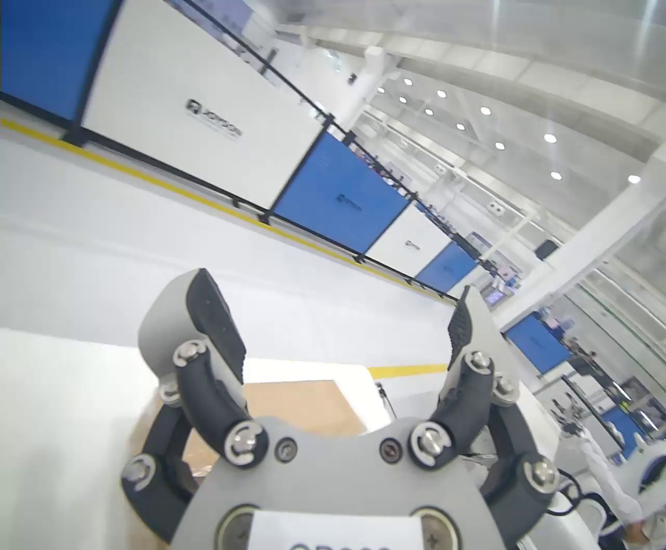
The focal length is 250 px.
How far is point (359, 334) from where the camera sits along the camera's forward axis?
2.213m

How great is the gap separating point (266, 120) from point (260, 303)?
1.451 metres

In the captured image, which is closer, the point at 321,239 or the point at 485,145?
the point at 321,239

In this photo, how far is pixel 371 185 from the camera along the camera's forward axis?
275.6cm

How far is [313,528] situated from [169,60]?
229.2cm

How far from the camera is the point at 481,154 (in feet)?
19.978

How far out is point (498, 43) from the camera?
13.083 feet

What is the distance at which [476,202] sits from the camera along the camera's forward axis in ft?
19.996

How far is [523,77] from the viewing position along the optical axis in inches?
157.09

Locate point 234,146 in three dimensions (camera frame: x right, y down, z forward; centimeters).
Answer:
(-84.6, -104.7, 198.3)

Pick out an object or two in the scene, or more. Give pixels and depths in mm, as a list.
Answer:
- box (301, 411): 399 mm

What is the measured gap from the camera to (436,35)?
15.190ft

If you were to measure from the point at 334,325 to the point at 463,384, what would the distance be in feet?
6.643

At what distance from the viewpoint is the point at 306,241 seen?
2.854m

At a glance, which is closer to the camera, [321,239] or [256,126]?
[256,126]

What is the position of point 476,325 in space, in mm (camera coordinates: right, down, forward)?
(53, 19, 94)

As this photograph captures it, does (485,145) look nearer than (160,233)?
No

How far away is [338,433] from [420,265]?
13.246ft
